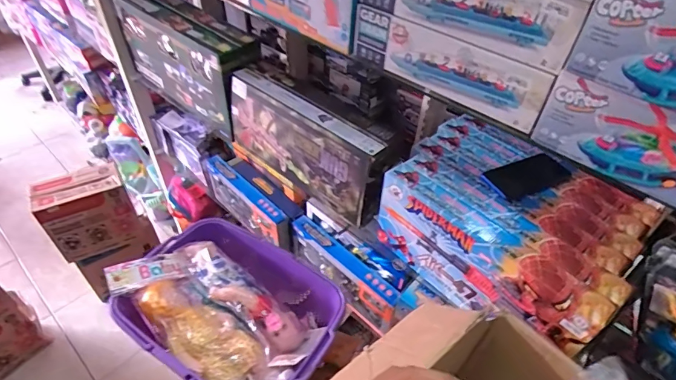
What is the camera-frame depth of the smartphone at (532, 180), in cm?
76.0
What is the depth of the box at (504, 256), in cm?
72.5
